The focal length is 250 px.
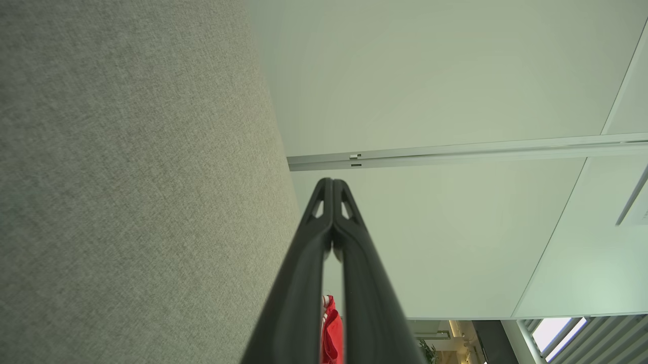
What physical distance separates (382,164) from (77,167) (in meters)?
0.628

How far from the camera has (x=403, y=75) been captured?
0.549m

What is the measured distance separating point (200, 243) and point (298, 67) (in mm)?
481

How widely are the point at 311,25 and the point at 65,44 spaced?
492mm

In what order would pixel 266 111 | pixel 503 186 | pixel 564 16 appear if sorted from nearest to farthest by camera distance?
1. pixel 266 111
2. pixel 564 16
3. pixel 503 186

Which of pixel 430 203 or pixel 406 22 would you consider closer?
pixel 406 22

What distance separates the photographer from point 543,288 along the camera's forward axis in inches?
33.59

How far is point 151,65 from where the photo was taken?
0.153 m

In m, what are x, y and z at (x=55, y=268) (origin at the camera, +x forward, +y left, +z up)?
(0.099, 0.112, -0.039)

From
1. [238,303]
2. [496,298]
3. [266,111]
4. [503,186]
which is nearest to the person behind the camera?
[238,303]

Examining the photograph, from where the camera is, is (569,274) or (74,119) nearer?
(74,119)

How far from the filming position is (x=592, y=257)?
29.97 inches

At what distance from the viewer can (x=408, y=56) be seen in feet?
1.731

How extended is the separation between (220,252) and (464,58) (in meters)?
0.581

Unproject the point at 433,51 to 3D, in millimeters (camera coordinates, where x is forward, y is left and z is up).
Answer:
(516, -234, 258)

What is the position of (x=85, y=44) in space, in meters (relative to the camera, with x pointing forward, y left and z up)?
(0.114, 0.113, 0.063)

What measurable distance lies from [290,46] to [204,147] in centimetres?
43.1

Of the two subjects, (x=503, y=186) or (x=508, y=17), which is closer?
(x=508, y=17)

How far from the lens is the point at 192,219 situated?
0.591ft

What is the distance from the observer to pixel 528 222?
71.8 cm

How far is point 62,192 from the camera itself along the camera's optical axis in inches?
4.05

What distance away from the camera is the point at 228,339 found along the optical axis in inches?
8.45

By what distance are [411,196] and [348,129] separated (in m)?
0.278
